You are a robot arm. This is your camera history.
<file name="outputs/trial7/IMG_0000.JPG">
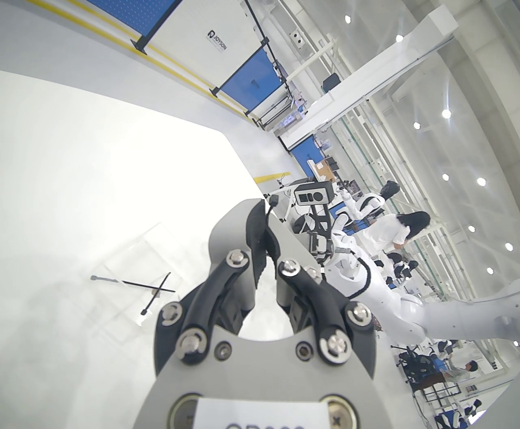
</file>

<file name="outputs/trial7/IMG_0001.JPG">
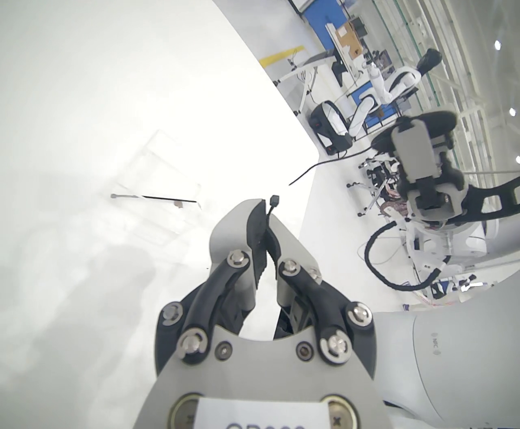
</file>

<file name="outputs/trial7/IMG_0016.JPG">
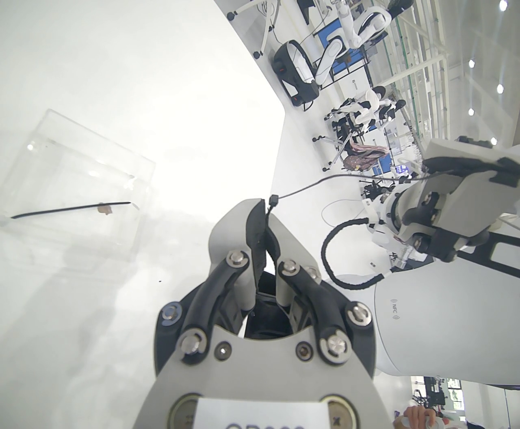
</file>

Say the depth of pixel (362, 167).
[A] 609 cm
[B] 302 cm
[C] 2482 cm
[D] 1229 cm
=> B
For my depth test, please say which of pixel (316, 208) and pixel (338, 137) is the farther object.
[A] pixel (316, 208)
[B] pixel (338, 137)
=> B
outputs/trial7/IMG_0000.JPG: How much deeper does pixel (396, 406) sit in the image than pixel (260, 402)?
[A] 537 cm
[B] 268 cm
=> B
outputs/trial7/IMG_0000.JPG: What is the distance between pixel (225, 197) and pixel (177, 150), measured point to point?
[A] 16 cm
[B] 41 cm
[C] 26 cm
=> A
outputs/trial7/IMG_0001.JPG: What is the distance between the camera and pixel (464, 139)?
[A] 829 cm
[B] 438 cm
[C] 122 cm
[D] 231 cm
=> B
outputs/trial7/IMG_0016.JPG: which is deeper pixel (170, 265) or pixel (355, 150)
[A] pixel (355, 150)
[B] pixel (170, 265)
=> A
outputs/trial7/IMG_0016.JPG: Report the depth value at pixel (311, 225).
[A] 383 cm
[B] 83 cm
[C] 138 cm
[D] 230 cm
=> D
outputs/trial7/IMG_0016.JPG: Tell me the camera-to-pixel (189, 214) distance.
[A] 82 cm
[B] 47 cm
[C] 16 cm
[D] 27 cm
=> D
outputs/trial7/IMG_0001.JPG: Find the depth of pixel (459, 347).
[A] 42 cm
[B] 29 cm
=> B
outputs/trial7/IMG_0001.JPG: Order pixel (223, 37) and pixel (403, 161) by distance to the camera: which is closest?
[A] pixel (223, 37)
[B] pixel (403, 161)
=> B
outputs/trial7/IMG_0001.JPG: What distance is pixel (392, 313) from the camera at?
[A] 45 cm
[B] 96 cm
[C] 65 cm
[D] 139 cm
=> A
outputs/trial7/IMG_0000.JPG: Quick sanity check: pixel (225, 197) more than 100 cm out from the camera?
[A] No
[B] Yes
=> A
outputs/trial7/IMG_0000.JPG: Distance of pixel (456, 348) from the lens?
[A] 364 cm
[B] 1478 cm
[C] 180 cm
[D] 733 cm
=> A
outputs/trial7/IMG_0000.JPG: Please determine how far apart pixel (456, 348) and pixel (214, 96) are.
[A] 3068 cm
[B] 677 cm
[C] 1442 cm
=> B
